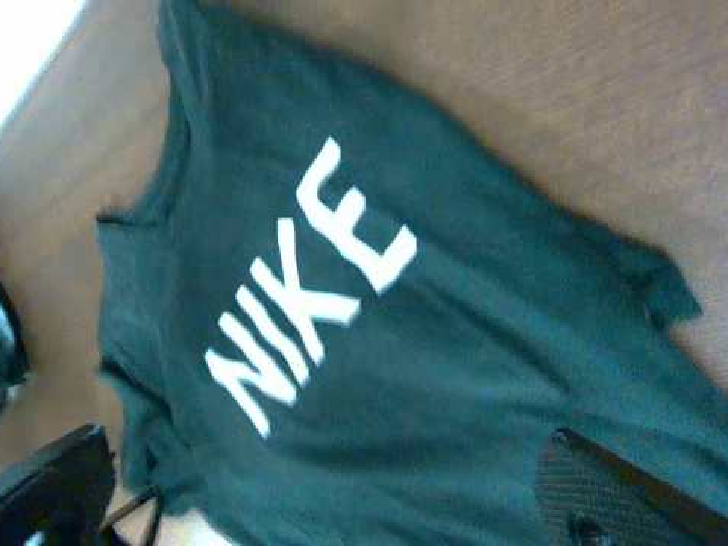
fingertip-to-shirt @ [452, 349] lateral offset (centimeters; positive means right) = 7.1
camera range to the shirt @ [452, 349] (centimeters) = 27.6
